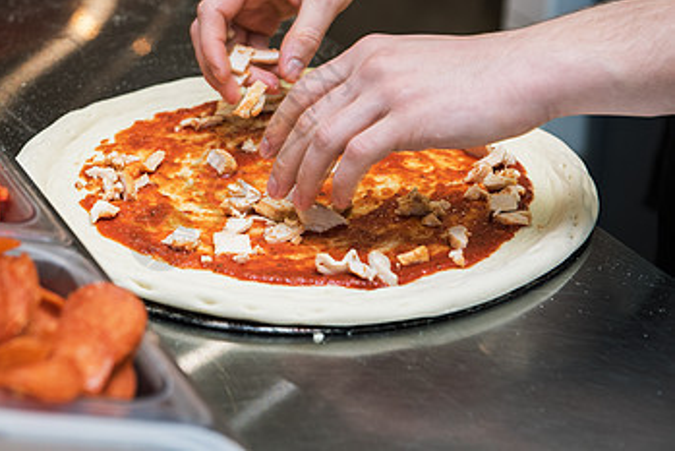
What depth would a depth sensor at the camera report for the pizza dough in centimetres? Reply in plain English. -> Depth: 93.5cm.
How long would the pizza dough be if I held it up to a ruler in centimetres? Reply in plain English. -> Probably 33.0cm.
